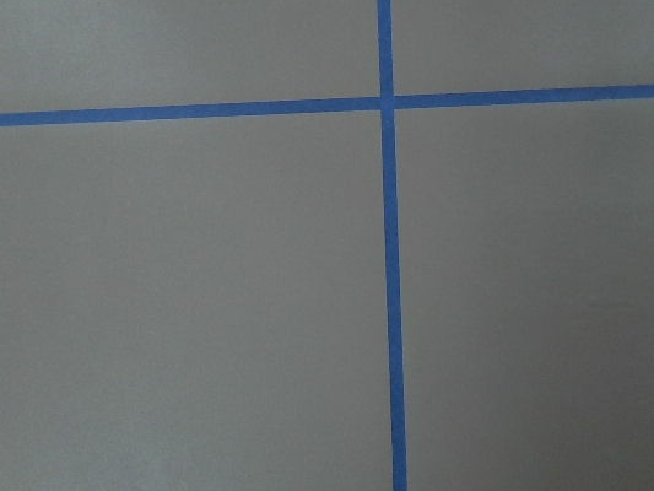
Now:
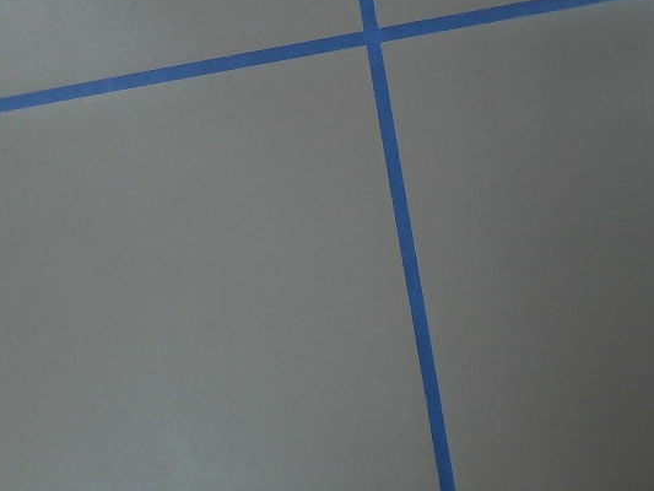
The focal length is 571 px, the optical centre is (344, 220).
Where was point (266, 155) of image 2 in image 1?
[275, 198]
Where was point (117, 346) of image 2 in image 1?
[109, 357]
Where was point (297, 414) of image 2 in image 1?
[269, 445]
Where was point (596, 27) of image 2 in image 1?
[596, 122]
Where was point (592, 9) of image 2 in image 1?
[593, 105]
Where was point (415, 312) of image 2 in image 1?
[393, 364]
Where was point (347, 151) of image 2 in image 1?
[350, 205]
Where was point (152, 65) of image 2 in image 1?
[181, 101]
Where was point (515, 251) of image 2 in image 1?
[495, 319]
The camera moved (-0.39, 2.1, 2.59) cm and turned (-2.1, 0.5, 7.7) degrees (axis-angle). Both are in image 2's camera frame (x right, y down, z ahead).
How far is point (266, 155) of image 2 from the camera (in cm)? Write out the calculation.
Match in image 1: (275, 198)
Lens distortion: small
Without the rotation = (275, 198) rotated by (2.1, -0.5, -7.7) degrees = (266, 187)
Shift in y = 187 - 155 = 32 px
Pixels from centre = 187 - 220 = -33 px
Depth = (focal length * move down - pixels from centre * move ahead) / shift = (571 * 2.1 - (-33) * 2.59) / 32 = (1199.1 - (-85.47)) / 32 = 1284.57 / 32 = 40.1 cm
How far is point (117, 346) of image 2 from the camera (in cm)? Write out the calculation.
Match in image 1: (109, 357)
Lens distortion: small
Without the rotation = (109, 357) rotated by (2.1, -0.5, -7.7) degrees = (124, 366)
Shift in y = 366 - 346 = 20 px
Pixels from centre = 366 - 220 = 146 px
Depth = (focal length * move down - pixels from centre * move ahead) / shift = (571 * 2.1 - 146 * 2.59) / 20 = (1199.1 - 378.14) / 20 = 820.96 / 20 = 41.0 cm
